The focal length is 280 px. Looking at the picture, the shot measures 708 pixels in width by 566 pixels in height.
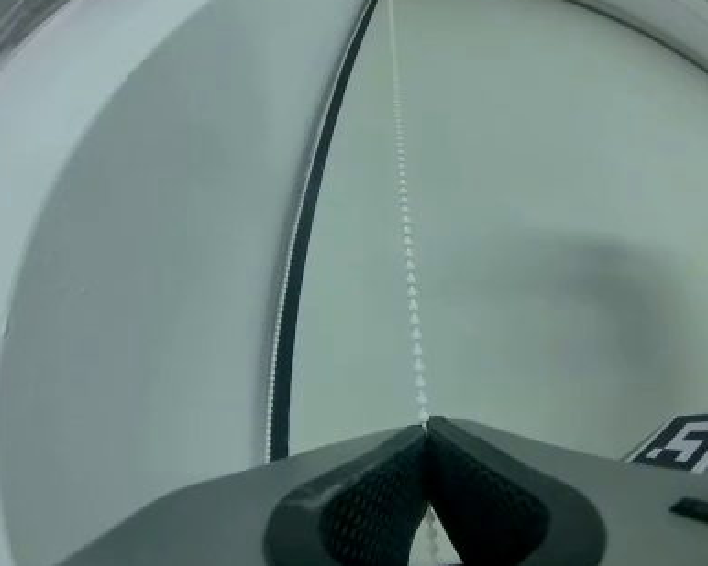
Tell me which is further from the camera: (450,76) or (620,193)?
(450,76)

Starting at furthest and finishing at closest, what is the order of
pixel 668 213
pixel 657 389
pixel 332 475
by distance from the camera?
pixel 668 213 → pixel 657 389 → pixel 332 475

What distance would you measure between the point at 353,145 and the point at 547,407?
375mm

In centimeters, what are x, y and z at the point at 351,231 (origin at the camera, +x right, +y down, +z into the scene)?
(-0.4, -5.5, 29.9)

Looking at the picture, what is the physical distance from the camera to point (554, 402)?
8.11 inches

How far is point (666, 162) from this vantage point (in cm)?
27.3

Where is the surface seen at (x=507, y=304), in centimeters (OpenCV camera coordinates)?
(15.0, 2.2, 24.4)

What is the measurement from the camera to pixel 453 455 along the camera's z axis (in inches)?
3.00

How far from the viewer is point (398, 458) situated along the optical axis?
0.254ft

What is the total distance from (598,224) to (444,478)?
1.164 feet

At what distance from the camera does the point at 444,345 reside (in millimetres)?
242

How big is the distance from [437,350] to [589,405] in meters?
0.172

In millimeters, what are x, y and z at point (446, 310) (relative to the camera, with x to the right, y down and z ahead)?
(88, 27, 252)

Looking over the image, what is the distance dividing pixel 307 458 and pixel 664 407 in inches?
15.13

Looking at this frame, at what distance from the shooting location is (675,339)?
0.191 m

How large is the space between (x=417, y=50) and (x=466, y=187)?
33.7cm

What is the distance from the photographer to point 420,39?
0.427m

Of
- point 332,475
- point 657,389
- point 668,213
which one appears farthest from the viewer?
point 668,213

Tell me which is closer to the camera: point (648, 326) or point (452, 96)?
point (648, 326)

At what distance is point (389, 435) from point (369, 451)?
15 millimetres

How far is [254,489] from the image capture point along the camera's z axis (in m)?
0.059

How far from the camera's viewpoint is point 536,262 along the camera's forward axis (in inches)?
9.94
